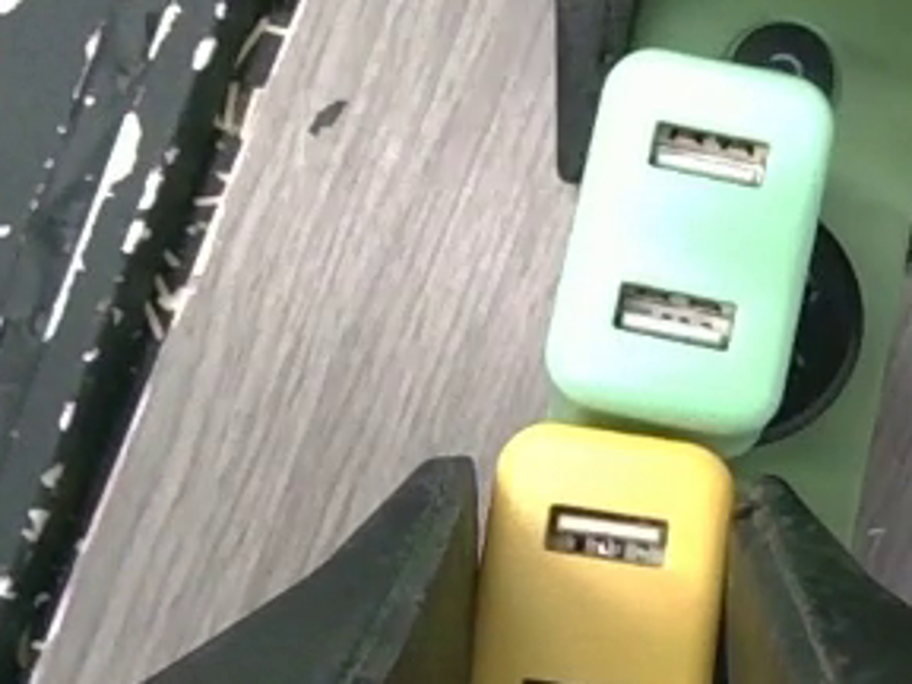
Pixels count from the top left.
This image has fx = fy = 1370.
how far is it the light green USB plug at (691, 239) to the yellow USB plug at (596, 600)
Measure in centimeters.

3.9 cm

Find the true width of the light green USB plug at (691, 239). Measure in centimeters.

2.6 cm

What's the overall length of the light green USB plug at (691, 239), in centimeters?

4.0 cm

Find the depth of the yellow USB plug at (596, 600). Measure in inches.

5.6 in

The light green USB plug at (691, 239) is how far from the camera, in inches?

5.8 in

